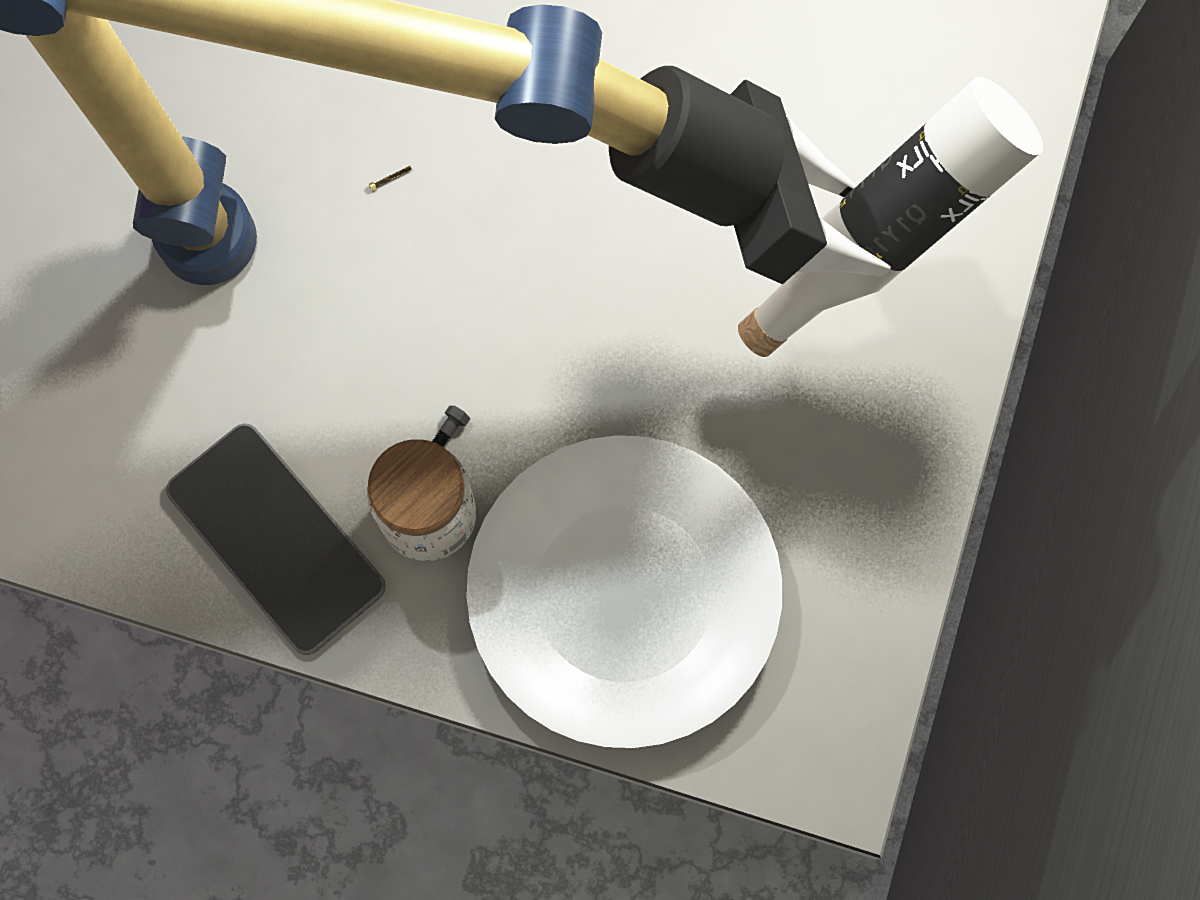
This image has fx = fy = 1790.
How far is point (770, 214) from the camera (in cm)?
104.7
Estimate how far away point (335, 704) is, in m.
2.05
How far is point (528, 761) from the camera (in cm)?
203.9
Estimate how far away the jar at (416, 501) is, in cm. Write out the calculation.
Actual size ≈ 6.5 cm
Edge pixels: (373, 516), (469, 484)
Size in pixels = √((469 − 373)² + (516 − 484)²) = 101 px
Distance from the camera = focal length × actual size / size in pixels = 1790 × 6.5 / 101 = 115.2 cm
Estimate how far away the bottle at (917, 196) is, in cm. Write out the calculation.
Actual size ≈ 23.5 cm
Edge pixels: (750, 348), (1019, 105)
Size in pixels = √((1019 − 750)² + (348 − 105)²) = 363 px
Distance from the camera = focal length × actual size / size in pixels = 1790 × 23.5 / 363 = 115.9 cm
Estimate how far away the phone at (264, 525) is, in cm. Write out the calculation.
Actual size ≈ 15.9 cm
Edge pixels: (204, 452), (347, 624)
Size in pixels = √((347 − 204)² + (624 − 452)²) = 224 px
Distance from the camera = focal length × actual size / size in pixels = 1790 × 15.9 / 224 = 127.1 cm
